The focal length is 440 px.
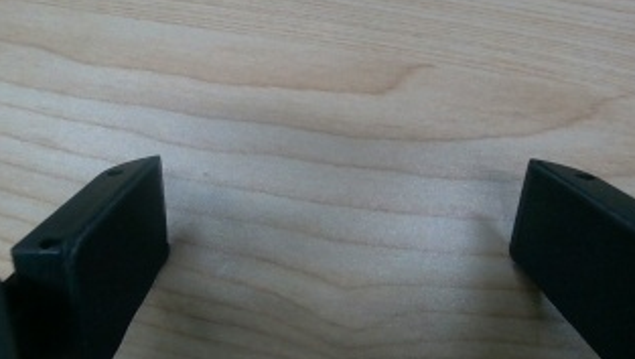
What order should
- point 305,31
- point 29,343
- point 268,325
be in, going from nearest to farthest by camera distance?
point 29,343 < point 268,325 < point 305,31

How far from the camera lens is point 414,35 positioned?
134 millimetres

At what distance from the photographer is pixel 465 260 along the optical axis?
0.349ft

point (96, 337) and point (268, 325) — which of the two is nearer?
point (96, 337)

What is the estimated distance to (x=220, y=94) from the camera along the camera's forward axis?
123mm

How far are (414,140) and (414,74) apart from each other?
0.073 feet

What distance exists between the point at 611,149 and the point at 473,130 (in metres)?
0.036

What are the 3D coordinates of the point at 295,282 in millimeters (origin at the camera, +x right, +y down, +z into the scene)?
(-5, 24, 103)

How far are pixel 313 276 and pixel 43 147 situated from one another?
0.080 m

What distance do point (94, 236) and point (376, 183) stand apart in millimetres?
70

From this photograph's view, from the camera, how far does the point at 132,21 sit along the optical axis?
134mm

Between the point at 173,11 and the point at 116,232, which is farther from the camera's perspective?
the point at 173,11

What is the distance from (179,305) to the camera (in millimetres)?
100

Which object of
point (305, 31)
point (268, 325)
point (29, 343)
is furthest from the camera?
point (305, 31)

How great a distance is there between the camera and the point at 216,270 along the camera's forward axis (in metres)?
0.104

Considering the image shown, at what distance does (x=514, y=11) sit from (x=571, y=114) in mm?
39

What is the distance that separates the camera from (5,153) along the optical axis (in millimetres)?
114

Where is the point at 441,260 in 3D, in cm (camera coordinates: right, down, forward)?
(2.9, 1.9, 10.6)

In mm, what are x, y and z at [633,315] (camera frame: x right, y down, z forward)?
(44, 19, 64)

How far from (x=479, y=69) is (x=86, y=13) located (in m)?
0.123

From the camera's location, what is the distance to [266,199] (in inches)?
4.37

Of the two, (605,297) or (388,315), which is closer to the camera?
(605,297)

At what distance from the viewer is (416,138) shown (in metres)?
0.119
